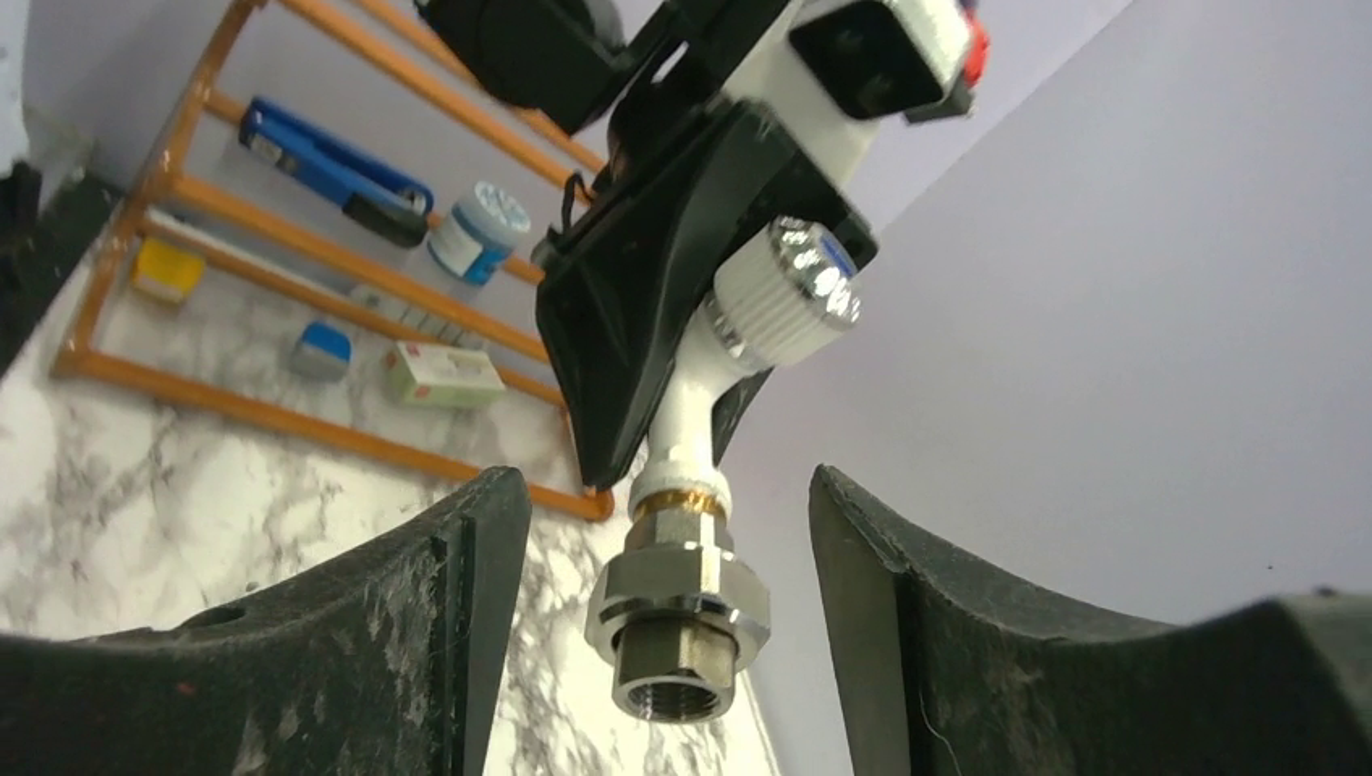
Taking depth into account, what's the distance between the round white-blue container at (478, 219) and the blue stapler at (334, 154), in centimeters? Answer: 11.9 cm
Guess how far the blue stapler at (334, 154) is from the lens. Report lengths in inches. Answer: 21.8 in
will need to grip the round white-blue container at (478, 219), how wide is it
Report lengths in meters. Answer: 0.061 m
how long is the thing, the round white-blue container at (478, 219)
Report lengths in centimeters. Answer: 8.9 cm
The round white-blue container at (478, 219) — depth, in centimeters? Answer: 59.4 cm
